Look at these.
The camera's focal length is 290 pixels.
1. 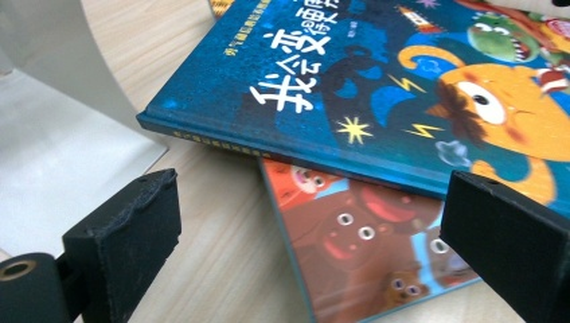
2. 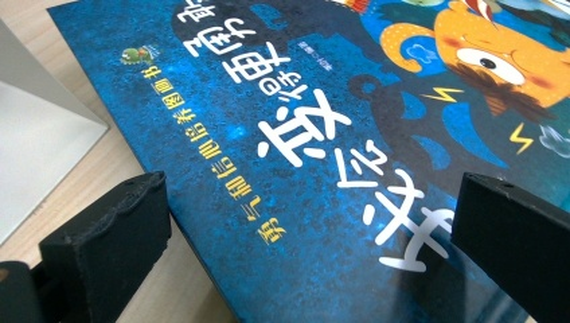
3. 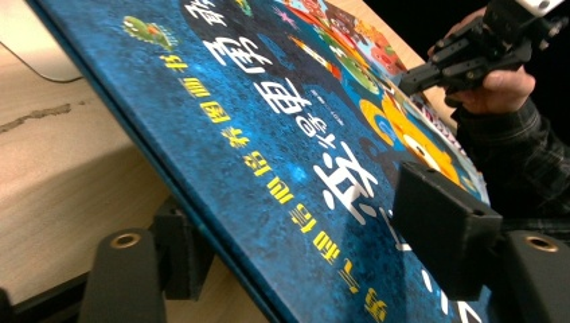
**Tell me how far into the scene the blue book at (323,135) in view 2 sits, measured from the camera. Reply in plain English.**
About 0.117 m.

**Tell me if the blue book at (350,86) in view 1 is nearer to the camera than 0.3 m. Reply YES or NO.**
YES

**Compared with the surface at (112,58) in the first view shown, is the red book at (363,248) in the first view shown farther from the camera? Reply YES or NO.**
NO

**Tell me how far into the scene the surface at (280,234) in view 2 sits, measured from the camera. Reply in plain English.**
0.091 m or so.

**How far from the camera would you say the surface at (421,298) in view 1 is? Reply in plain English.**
Roughly 0.104 m from the viewpoint.

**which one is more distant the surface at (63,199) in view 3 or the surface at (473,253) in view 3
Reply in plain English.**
The surface at (63,199) in view 3 is more distant.

